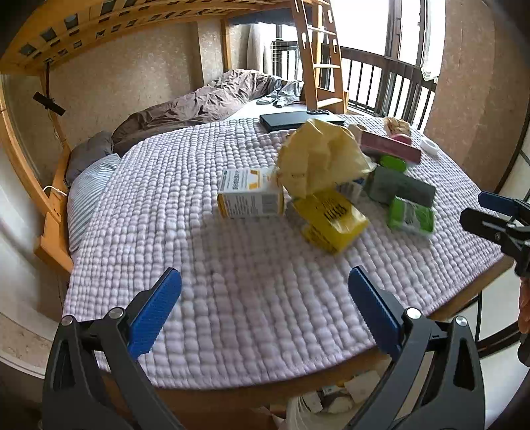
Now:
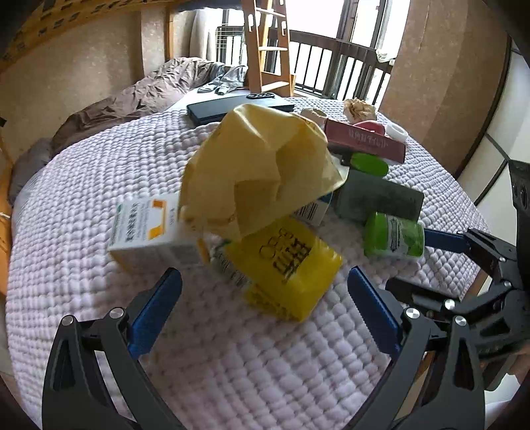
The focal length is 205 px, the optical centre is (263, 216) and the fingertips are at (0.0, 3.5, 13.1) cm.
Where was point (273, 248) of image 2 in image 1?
[324, 206]
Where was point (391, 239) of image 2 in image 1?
[406, 216]
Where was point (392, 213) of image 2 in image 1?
[409, 199]
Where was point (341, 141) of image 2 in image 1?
[373, 147]
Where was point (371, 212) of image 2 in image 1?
[392, 197]
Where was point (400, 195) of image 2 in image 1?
[416, 187]
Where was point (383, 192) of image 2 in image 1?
[402, 183]
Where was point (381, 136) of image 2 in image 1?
[402, 144]
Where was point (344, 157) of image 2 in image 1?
[376, 159]
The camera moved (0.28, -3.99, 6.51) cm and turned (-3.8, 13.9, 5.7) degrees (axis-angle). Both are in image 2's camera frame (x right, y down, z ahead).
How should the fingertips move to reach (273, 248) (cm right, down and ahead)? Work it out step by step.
In image 1: (324, 206)
Lens distortion: small
With the camera's turn undone = (324, 206) rotated by (3.8, -13.9, -5.7) degrees = (271, 190)
Parallax in y = 190 - 248 = -58 px
Pixels from centre = 190 - 216 = -26 px
Depth = (focal length · move down - pixels from centre · move ahead) / parallax = (205 · (-3.99) - (-26) · 6.51) / (-58) = (-817.95 - (-169.26)) / (-58) = -648.69 / (-58) = 11.2 cm
Right of the camera = (x - centre x) · depth / focal length = (273 - 263) · 11.2 / 205 = 0.5 cm
Down from the camera = (y - centre y) · depth / focal length = (248 - 216) · 11.2 / 205 = 1.7 cm
Offset = (right, down, depth) - fingertips = (0.5, 1.7, 11.2) - (0.0, 3.5, 13.1) = (0.5, -1.8, -1.9) cm
Would closing now pinch that exact spot? no
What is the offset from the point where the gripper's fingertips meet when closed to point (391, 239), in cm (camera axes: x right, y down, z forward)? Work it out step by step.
In image 1: (406, 216)
Lens distortion: too large to triangulate
Depth by eye ≈ 12.5 cm
Right of the camera ≈ 9.2 cm
Down from the camera ≈ 1.7 cm
Offset = (right, down, depth) - fingertips = (9.2, 1.7, 12.5) - (0.0, 3.5, 13.1) = (9.2, -1.8, -0.6) cm
Would closing now pinch that exact spot? no
